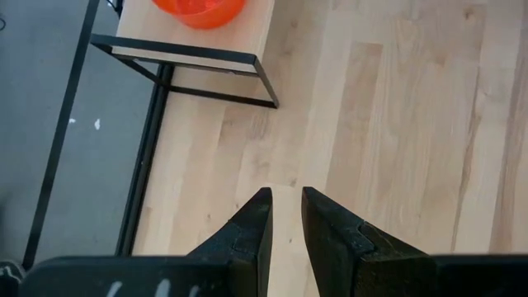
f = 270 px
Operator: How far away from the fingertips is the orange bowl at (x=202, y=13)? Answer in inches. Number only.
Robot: 9.8
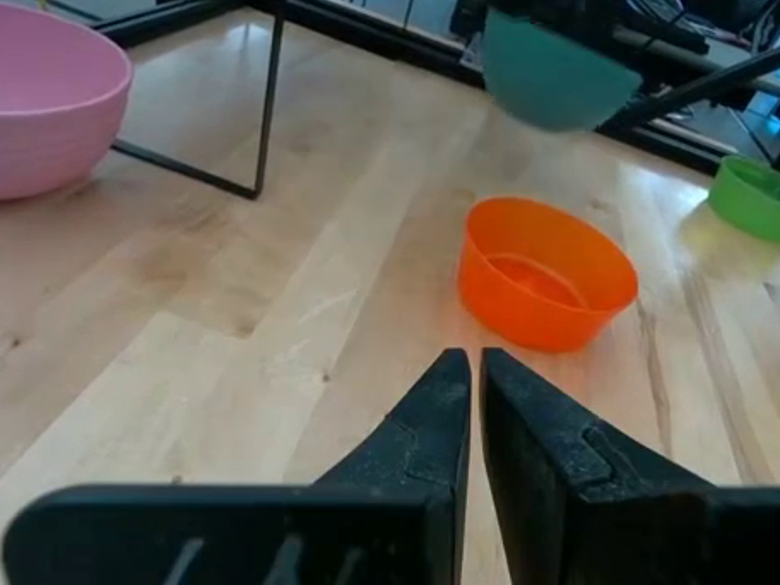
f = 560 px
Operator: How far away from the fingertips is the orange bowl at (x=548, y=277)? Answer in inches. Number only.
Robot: 11.8
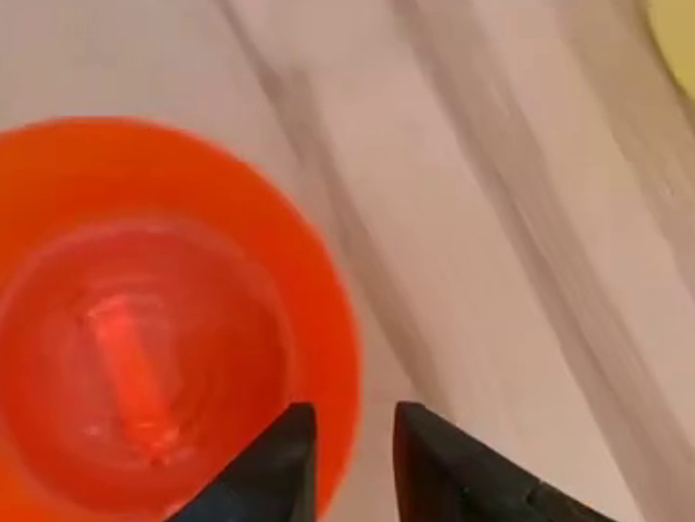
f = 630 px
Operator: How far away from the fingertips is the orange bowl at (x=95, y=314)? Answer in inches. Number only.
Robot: 3.3
